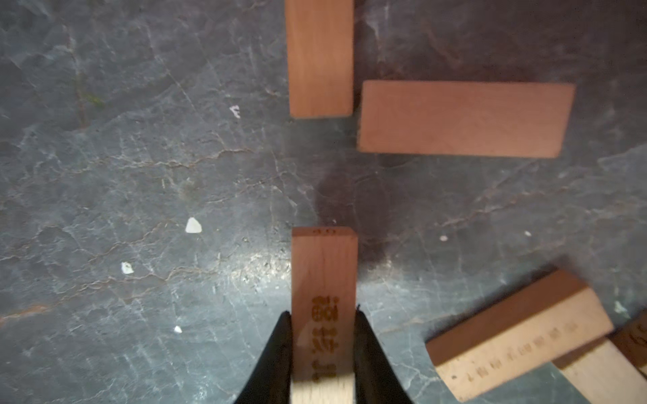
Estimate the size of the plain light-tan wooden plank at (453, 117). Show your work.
Actual size: about 7.6 cm
Edges: (361, 115), (567, 121)
Size in pixels = sqrt((567 - 361)^2 + (121 - 115)^2) = 206 px
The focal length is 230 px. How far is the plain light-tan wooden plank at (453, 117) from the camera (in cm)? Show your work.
Depth = focal length * actual size / size in pixels = 230 * 7.6 / 206 = 8.5 cm
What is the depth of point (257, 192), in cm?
11.3
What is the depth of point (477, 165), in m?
0.103
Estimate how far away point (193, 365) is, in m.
0.140
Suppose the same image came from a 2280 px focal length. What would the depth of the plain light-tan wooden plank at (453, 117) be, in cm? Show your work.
Depth = focal length * actual size / size in pixels = 2280 * 7.6 / 206 = 84.1 cm
